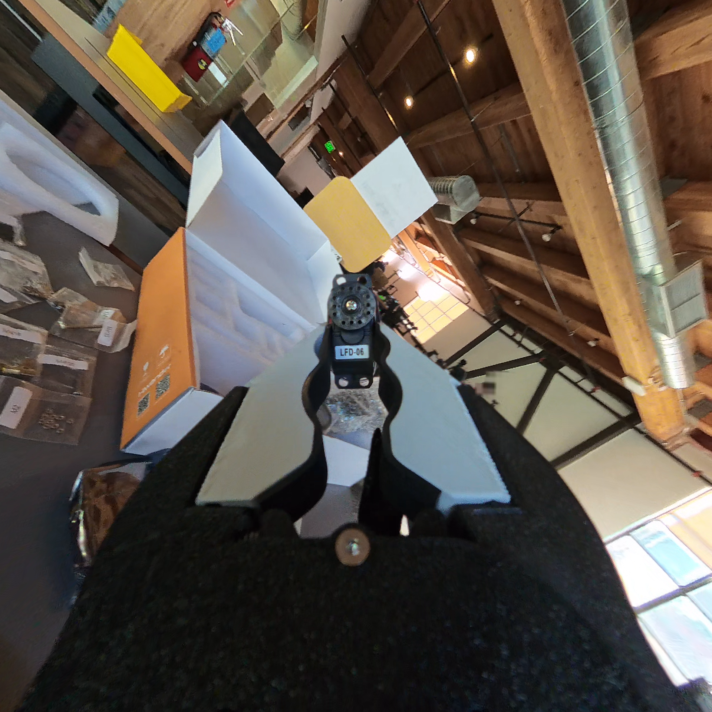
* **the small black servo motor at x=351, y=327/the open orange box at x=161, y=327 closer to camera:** the small black servo motor
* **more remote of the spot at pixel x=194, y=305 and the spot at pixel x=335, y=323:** the spot at pixel x=194, y=305
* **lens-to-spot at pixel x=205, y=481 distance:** 66 mm
